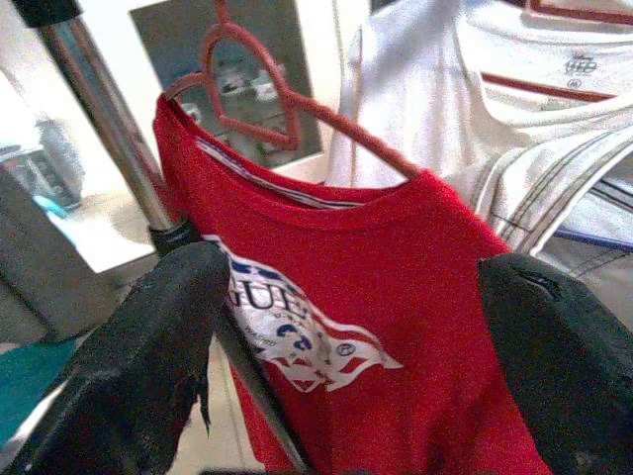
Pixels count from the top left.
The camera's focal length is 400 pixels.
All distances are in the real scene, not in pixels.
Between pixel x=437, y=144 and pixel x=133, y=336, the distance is 15.5 inches.
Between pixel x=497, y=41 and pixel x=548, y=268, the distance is 12.8 inches.
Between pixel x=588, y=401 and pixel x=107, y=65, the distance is 8.3 inches.
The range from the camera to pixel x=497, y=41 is 13.3 inches.
